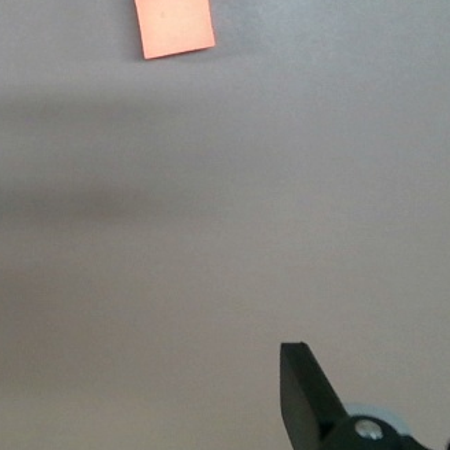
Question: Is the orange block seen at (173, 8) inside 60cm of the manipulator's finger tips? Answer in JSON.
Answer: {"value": true}

